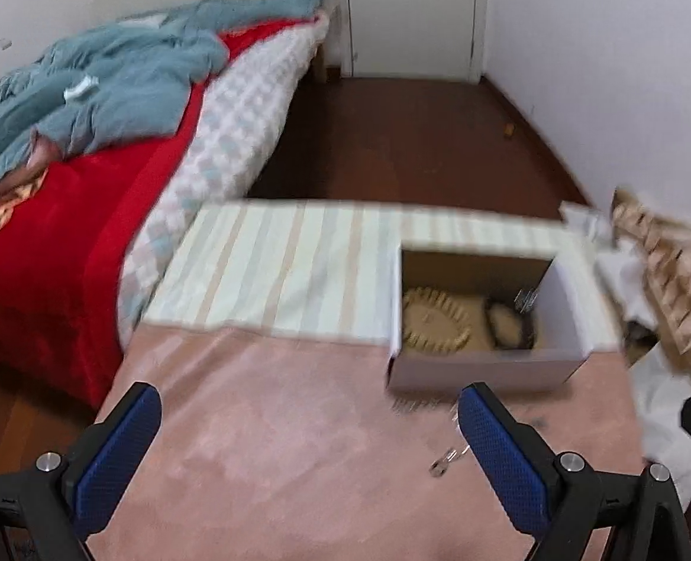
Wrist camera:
Less than 200 cm between the lens and the surface at (77, 46)?
Yes
I need to know: is the surface at (144, 544) over 40 cm from the camera?
No
What depth does the camera see the surface at (70, 262) at? Roughly is fine. Reply in plain English.
The surface at (70, 262) sits 36 cm from the camera.
